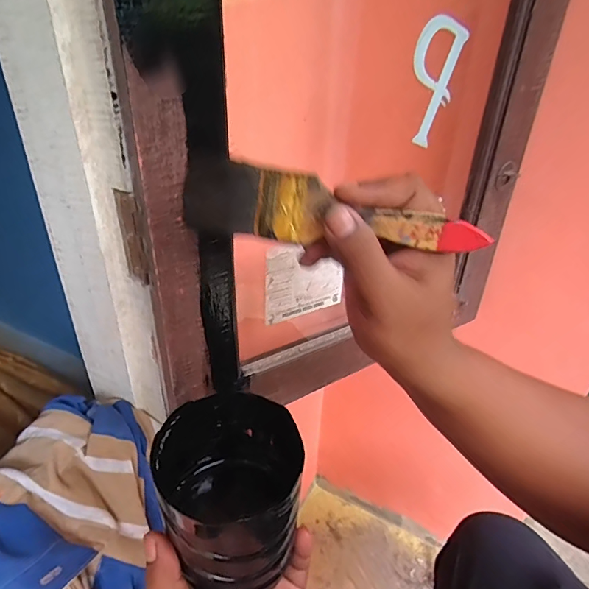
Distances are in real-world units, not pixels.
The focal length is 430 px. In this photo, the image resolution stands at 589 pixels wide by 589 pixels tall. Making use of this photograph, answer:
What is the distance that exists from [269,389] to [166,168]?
25.5 centimetres

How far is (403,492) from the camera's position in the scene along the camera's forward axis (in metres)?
0.877

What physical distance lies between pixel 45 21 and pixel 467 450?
0.403 meters

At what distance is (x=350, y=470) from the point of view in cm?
90.6

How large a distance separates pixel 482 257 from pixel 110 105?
1.525 ft

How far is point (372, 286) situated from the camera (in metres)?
0.241

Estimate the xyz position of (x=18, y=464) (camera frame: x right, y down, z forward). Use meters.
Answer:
(-0.243, 0.150, 0.382)

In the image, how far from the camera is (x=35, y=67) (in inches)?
11.64

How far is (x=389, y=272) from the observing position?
242 millimetres

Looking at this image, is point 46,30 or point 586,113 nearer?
point 46,30

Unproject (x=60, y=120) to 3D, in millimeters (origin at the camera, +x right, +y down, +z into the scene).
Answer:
(-165, -122, 306)

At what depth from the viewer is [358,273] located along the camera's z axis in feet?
0.796

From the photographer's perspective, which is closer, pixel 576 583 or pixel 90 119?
pixel 90 119

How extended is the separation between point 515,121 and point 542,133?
367 millimetres

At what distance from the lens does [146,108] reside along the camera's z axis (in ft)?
0.892

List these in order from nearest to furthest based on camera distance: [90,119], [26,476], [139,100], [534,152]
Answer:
[139,100] → [90,119] → [26,476] → [534,152]

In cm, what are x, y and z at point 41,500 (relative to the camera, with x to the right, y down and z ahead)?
(-19.8, 16.1, 34.0)

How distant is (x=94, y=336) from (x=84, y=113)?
208 millimetres

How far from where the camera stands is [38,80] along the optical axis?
299mm

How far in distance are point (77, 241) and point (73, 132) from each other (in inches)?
3.66

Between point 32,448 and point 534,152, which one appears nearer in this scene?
point 32,448

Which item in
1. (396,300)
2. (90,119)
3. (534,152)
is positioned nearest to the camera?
(396,300)

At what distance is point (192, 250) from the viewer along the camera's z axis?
33.3 centimetres
